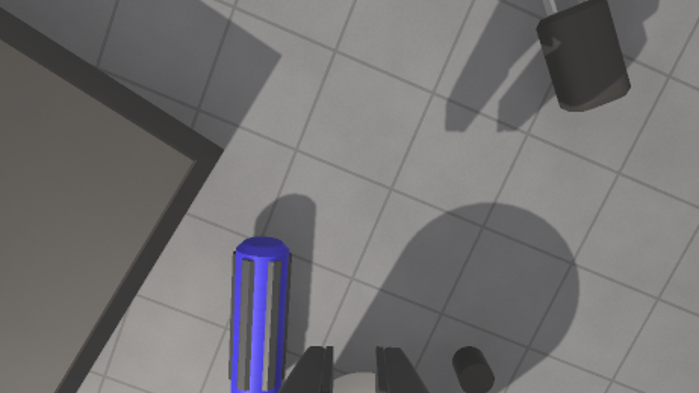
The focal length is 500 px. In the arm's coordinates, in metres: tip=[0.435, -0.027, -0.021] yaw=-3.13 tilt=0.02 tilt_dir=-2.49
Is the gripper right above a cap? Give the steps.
Cap: pixel (472, 371)
Where the gripper would land: (353, 278)
Gap right in the image ≈ 0.052 m
Gap up in the image ≈ -0.036 m
Image right, in the arm's axes = (cos(yaw), sin(yaw)) = (cos(-3.13), sin(-3.13)) = (-1.000, -0.012)
Image up, in the arm's axes = (-sin(yaw), cos(yaw)) = (0.012, -1.000)
Move = gap right × image right + gap up × image up = 0.052 × (-1.000, -0.012) + (-0.036) × (0.012, -1.000) = (-0.052, 0.035) m
Goal = tip + move = (0.435, -0.027) + (-0.052, 0.035) = (0.383, 0.008) m
Length of the move = √((-0.052)² + 0.035²) = 0.063 m
Lined up (within 0.02 m)? 0.063 ≥ 0.02, so no
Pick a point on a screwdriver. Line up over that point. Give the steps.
Screwdriver: pixel (259, 322)
Where the gripper would land: (353, 278)
Gap right in the image ≈ -0.038 m
Gap up in the image ≈ -0.011 m
Image right, in the arm's axes = (cos(yaw), sin(yaw)) = (cos(-3.13), sin(-3.13)) = (-1.000, -0.012)
Image up, in the arm's axes = (-sin(yaw), cos(yaw)) = (0.012, -1.000)
Move = gap right × image right + gap up × image up = -0.038 × (-1.000, -0.012) + (-0.011) × (0.012, -1.000) = (0.038, 0.011) m
Goal = tip + move = (0.435, -0.027) + (0.038, 0.011) = (0.473, -0.016) m
Length of the move = √(0.038² + 0.011²) = 0.040 m
Already lined up (within 0.02 m)? 0.040 ≥ 0.02, so no
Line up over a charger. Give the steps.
Charger: pixel (581, 47)
Where the gripper would land: (353, 278)
Gap right in the image ≈ 0.083 m
Gap up in the image ≈ 0.099 m
Image right, in the arm's axes = (cos(yaw), sin(yaw)) = (cos(-3.13), sin(-3.13)) = (-1.000, -0.012)
Image up, in the arm's axes = (-sin(yaw), cos(yaw)) = (0.012, -1.000)
Move = gap right × image right + gap up × image up = 0.083 × (-1.000, -0.012) + 0.099 × (0.012, -1.000) = (-0.082, -0.100) m
Goal = tip + move = (0.435, -0.027) + (-0.082, -0.100) = (0.353, -0.127) m
Length of the move = √((-0.082)² + (-0.100)²) = 0.129 m
Already lined up (within 0.02 m)? 0.129 ≥ 0.02, so no
